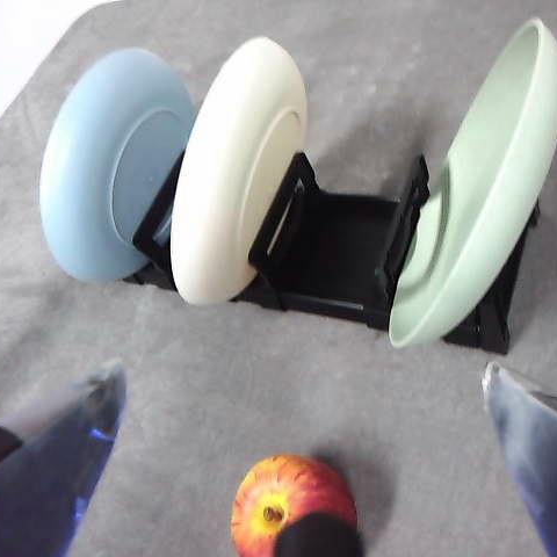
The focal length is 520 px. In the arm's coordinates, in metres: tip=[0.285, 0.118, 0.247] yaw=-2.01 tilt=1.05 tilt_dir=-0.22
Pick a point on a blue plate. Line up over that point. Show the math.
Blue plate: at (123, 122)
Going straight down, the gripper lands at: (442, 546)
Error right in the image: about -0.170 m
Error up in the image: about 0.260 m
Image right, in the arm's axes = (cos(yaw), sin(yaw)) = (cos(-2.01), sin(-2.01)) = (-0.425, -0.905)
Image up, in the arm's axes = (-sin(yaw), cos(yaw)) = (0.905, -0.425)
Move = error right * image right + error up * image up = -0.170 * (-0.425, -0.905) + 0.260 * (0.905, -0.425) = (0.308, 0.043) m
Goal = tip + move = (0.285, 0.118) + (0.308, 0.043) = (0.593, 0.161) m
Distance to move = sqrt(0.308^2 + 0.043^2) = 0.311 m
Lined up to begin with (within 0.02 m)? 0.311 >= 0.02, so no
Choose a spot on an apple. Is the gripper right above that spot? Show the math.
Apple: at (286, 487)
Going straight down, the gripper lands at: (442, 546)
Error right in the image: about -0.076 m
Error up in the image: about 0.023 m
Image right, in the arm's axes = (cos(yaw), sin(yaw)) = (cos(-2.01), sin(-2.01)) = (-0.425, -0.905)
Image up, in the arm's axes = (-sin(yaw), cos(yaw)) = (0.905, -0.425)
Move = error right * image right + error up * image up = -0.076 * (-0.425, -0.905) + 0.023 * (0.905, -0.425) = (0.053, 0.059) m
Goal = tip + move = (0.285, 0.118) + (0.053, 0.059) = (0.338, 0.177) m
Distance to move = sqrt(0.053^2 + 0.059^2) = 0.079 m
Lined up (within 0.02 m)? 0.079 >= 0.02, so no
